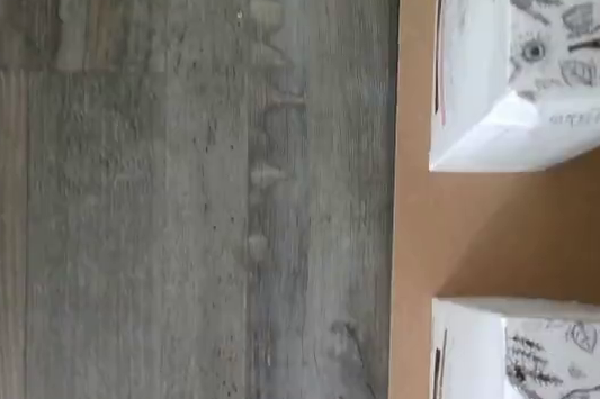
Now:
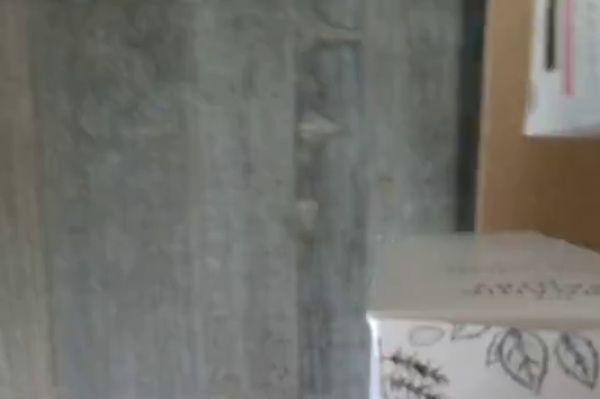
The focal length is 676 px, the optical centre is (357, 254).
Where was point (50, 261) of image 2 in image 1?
[28, 285]
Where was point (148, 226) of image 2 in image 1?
[116, 255]
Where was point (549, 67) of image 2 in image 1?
[438, 111]
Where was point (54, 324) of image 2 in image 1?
[28, 341]
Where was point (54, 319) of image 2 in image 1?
[28, 337]
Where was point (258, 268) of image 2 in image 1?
[211, 293]
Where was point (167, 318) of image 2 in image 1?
[128, 338]
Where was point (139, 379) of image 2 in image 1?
[100, 393]
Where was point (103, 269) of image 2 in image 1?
[74, 292]
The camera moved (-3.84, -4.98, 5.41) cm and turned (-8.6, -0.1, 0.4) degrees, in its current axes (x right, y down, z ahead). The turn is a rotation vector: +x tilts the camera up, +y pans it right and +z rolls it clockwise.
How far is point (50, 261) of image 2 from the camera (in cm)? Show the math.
In image 1: (28, 285)
Lens distortion: small
Corrected for the turn = (28, 285) rotated by (8.6, 0.1, -0.4) degrees = (28, 186)
Shift in y = 186 - 261 = -75 px
Pixels from centre = 186 - 254 = -68 px
Depth = (focal length · move down - pixels from centre · move ahead) / shift = (676 · (-4.98) - (-68) · 5.41) / (-75) = (-3366.48 - (-367.88)) / (-75) = -2998.6 / (-75) = 40.0 cm
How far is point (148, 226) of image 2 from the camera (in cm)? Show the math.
In image 1: (116, 255)
Lens distortion: small
Corrected for the turn = (116, 255) rotated by (8.6, 0.1, -0.4) degrees = (114, 155)
Shift in y = 155 - 226 = -71 px
Pixels from centre = 155 - 254 = -99 px
Depth = (focal length · move down - pixels from centre · move ahead) / shift = (676 · (-4.98) - (-99) · 5.41) / (-71) = (-3366.48 - (-535.59)) / (-71) = -2830.89 / (-71) = 39.9 cm
